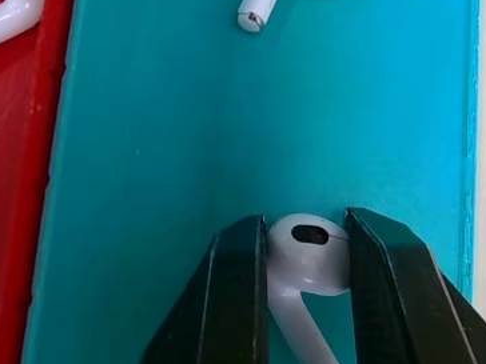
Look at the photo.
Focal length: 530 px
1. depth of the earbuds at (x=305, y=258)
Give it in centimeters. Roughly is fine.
~9 centimeters.
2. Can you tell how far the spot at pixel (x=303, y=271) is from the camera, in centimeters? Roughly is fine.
~9 centimeters.
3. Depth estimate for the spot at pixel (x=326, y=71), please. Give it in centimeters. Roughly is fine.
~11 centimeters.
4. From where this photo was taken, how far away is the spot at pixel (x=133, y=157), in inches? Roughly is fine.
~4 inches.
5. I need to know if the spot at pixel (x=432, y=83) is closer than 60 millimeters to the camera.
No.
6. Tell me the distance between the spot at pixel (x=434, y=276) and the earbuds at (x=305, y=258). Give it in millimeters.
~25 millimeters.
